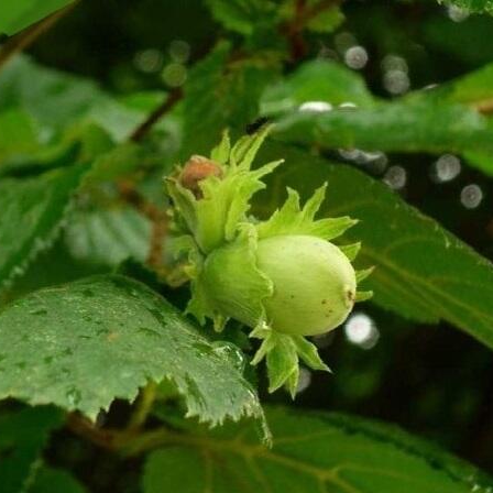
From where the camera sits, does the sunlit leaf at <386, 120> lie nearer than the green hazelnut at <262, 258>?
(A) Yes
(B) No
(B) No
From where the camera sits, does pixel <232, 78> lie nearer than the unripe nut at <306, 284>?
(A) Yes
(B) No
(B) No
camera to pixel <405, 119> distance pls
(A) 59.7 cm
(B) 100.1 cm
(C) 21.2 cm
(D) 35.6 cm
(D) 35.6 cm
Work out how far pixel <339, 178> is from the camera's viewpoint.
(A) 5.4 cm
(B) 31.6 cm
(C) 9.8 cm
(D) 17.6 cm
(B) 31.6 cm
What distance separates pixel <329, 124> from the camera?
(A) 7.7 cm
(B) 21.2 cm
(C) 35.2 cm
(D) 12.8 cm
(C) 35.2 cm
How far apart, point to point, are the unripe nut at <306, 284> and the sunlit leaf at <386, 120>?
(A) 27.3 cm
(B) 16.2 cm
(C) 9.7 cm
(C) 9.7 cm
